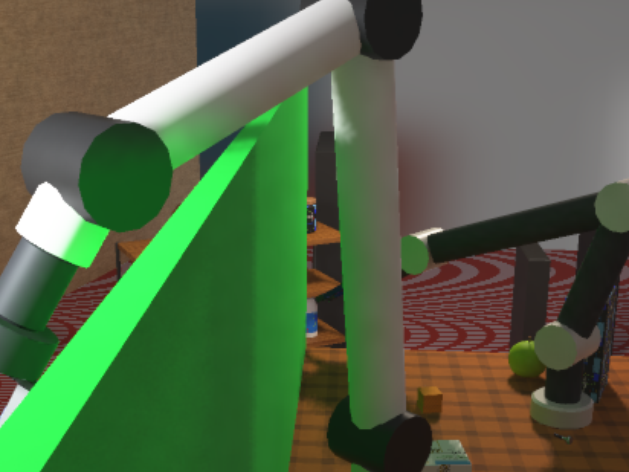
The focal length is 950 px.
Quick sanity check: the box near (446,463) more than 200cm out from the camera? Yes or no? No.
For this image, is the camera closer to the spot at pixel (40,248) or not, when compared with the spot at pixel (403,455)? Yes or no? Yes.
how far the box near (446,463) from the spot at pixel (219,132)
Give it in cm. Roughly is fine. 67cm.
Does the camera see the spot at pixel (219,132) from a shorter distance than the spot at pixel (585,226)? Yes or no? Yes.
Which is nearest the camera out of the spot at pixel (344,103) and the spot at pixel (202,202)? The spot at pixel (202,202).
